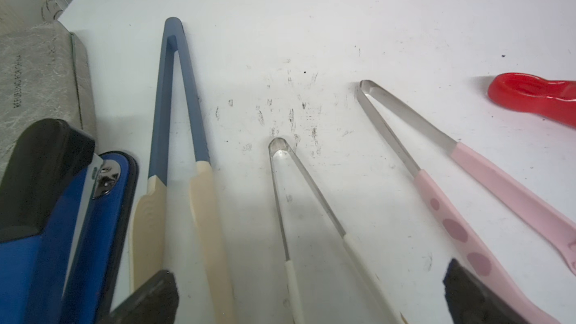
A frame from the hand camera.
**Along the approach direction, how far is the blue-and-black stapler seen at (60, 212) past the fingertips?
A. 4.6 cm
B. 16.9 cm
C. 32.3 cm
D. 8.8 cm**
A

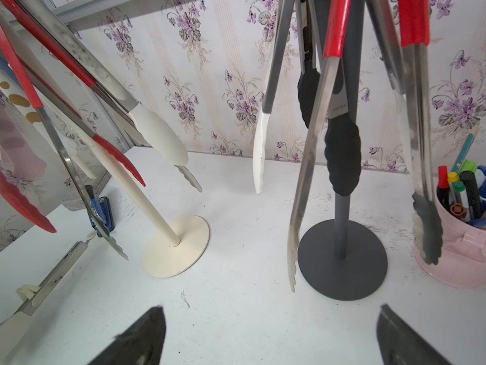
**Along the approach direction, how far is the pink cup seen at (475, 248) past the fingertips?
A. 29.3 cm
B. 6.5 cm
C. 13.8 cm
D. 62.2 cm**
C

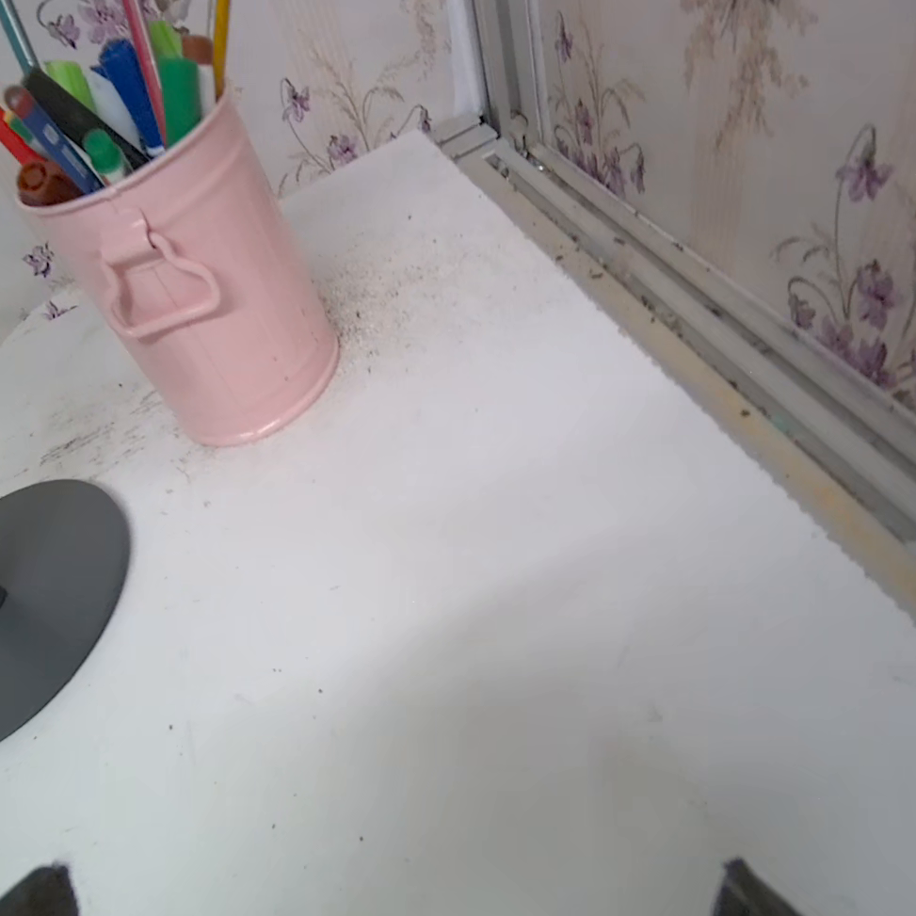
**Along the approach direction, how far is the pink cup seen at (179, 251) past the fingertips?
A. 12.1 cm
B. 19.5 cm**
B

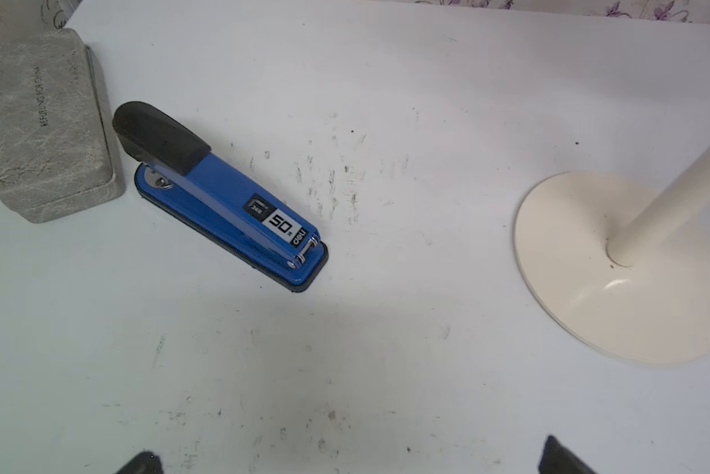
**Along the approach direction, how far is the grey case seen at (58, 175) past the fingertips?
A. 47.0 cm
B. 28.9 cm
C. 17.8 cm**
C

